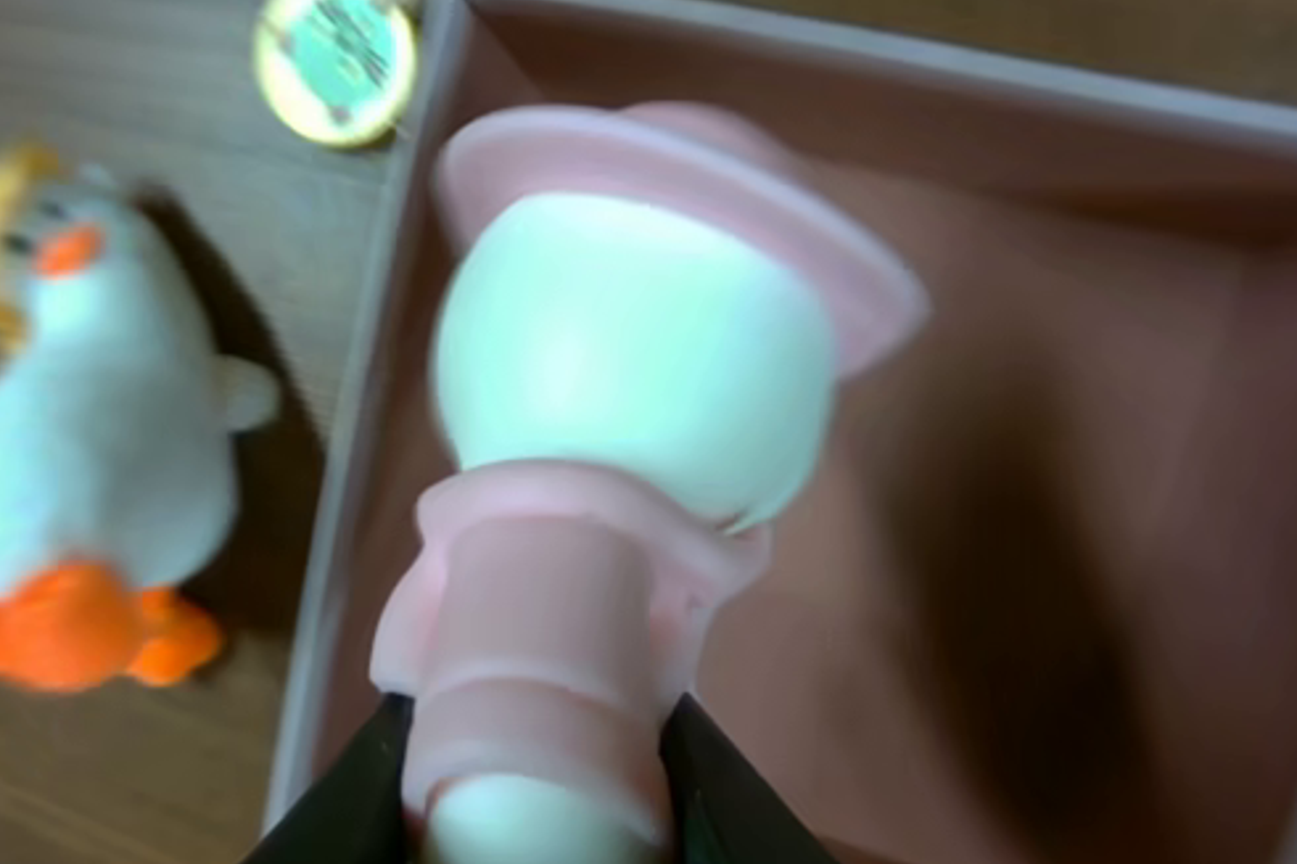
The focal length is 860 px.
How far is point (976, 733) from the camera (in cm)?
23.8
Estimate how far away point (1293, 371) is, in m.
0.184
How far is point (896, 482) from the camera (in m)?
0.237
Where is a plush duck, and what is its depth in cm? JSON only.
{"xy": [75, 495], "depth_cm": 21.0}
